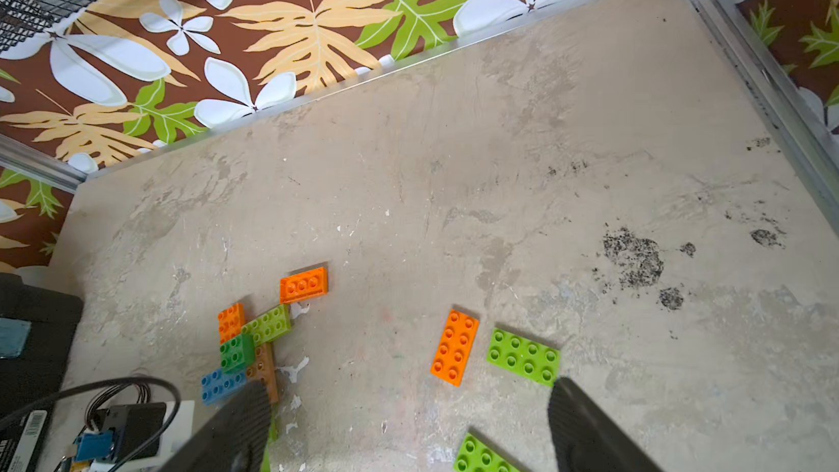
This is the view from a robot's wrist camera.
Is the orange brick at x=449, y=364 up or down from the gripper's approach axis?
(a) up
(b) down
(b)
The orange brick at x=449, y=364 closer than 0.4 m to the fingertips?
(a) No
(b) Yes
(b)
